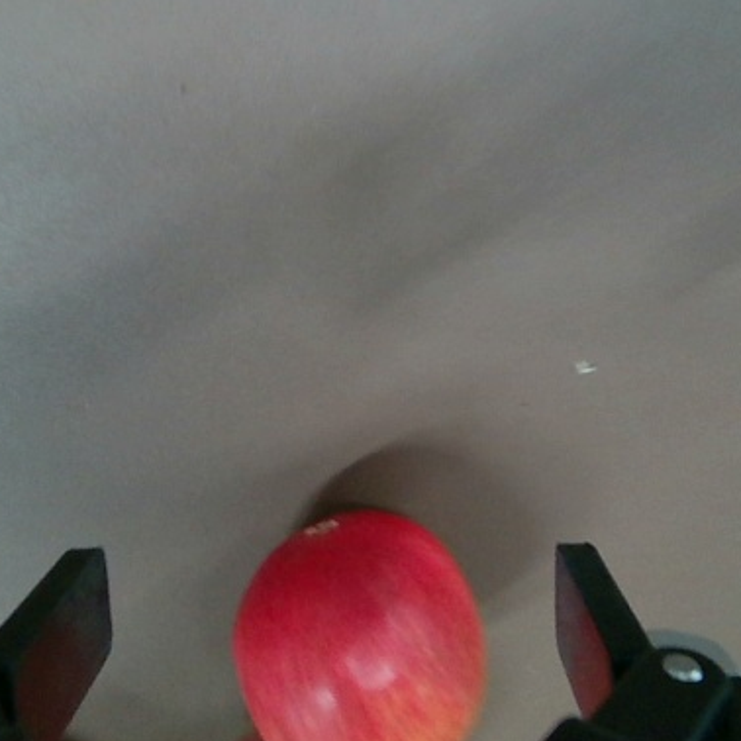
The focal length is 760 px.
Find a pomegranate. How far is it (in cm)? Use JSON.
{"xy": [359, 634], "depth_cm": 22.2}
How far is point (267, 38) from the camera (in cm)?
21.5
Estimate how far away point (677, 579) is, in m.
0.293
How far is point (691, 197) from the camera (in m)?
0.239
